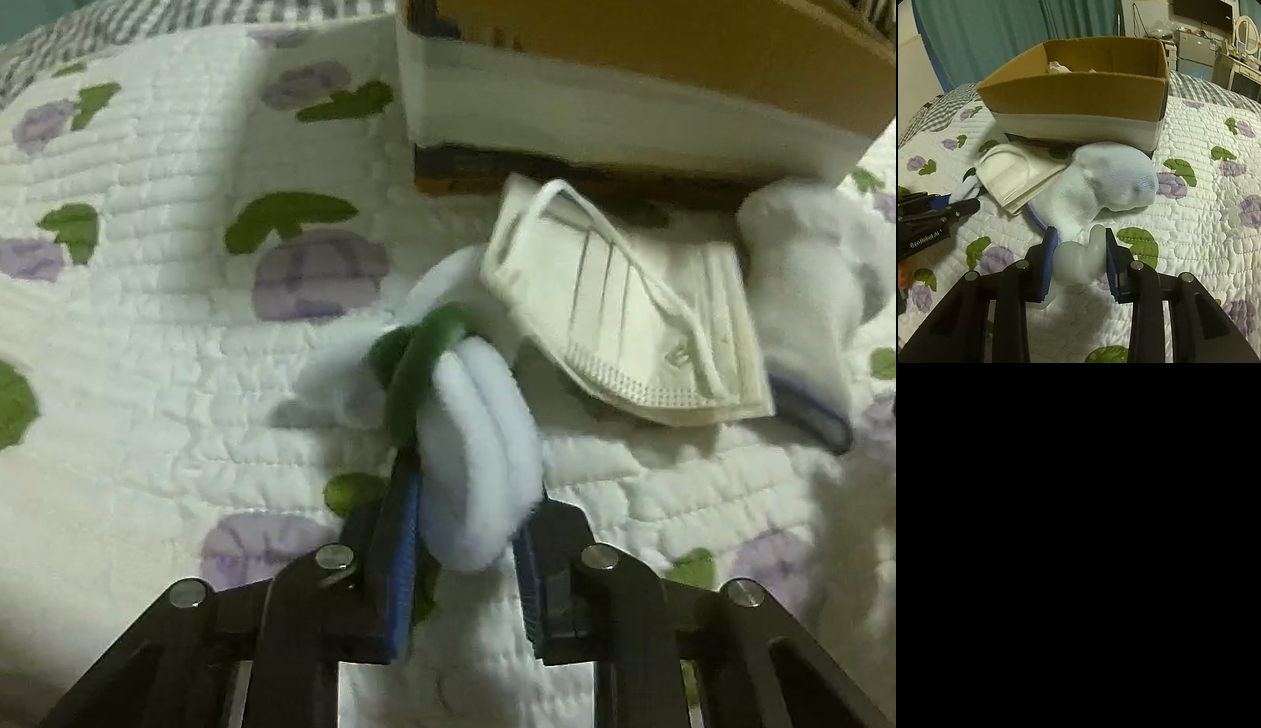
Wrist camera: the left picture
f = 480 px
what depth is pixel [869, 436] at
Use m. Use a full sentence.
Pixel [869, 436] lies at roughly 0.139 metres from the camera.
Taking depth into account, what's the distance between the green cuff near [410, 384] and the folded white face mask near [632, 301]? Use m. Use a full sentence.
Measured point to point, the green cuff near [410, 384] and the folded white face mask near [632, 301] are 0.074 metres apart.
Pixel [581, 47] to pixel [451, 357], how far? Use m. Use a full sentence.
Between pixel [581, 47] and pixel [451, 357], the distance is 0.099 metres.
